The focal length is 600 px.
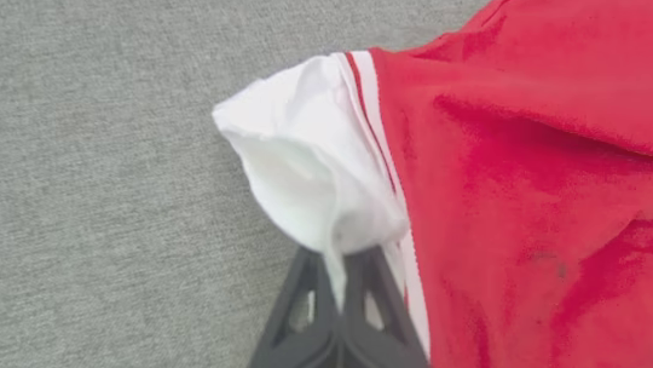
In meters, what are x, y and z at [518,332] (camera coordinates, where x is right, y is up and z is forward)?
(0.062, -0.047, 0.185)

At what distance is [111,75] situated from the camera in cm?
22.2

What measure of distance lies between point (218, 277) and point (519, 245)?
0.101 metres

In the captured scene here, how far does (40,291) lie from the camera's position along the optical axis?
17.9 cm

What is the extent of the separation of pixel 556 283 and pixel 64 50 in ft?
0.636

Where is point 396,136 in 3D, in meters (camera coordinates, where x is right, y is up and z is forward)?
(0.024, 0.017, 0.200)

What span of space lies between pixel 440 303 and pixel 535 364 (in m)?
0.037

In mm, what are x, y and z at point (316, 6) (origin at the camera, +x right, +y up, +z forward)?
(-4, 76, 256)

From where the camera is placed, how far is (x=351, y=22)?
0.254 m

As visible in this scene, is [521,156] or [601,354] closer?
[601,354]

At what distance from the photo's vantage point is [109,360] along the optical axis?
17.3 centimetres

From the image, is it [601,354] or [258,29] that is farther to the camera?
[258,29]

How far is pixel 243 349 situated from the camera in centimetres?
18.0

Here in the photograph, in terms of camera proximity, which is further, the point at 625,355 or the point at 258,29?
the point at 258,29

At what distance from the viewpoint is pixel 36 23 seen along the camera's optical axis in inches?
9.07

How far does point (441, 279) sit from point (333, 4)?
133 millimetres

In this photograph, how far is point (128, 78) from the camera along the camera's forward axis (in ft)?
0.730

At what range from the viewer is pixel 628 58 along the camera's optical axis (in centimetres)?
25.0

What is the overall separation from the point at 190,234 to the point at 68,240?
0.037m

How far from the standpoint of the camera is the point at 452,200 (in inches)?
7.97

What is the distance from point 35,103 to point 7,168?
0.089 ft
